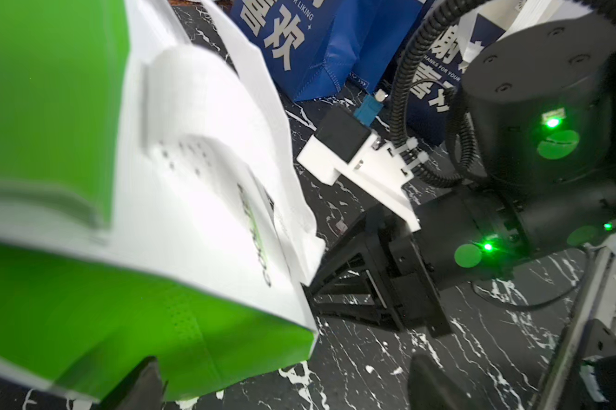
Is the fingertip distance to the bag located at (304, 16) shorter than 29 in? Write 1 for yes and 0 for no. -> 1
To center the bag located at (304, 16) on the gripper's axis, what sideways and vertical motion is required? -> 0.9 in right / 4.0 in up
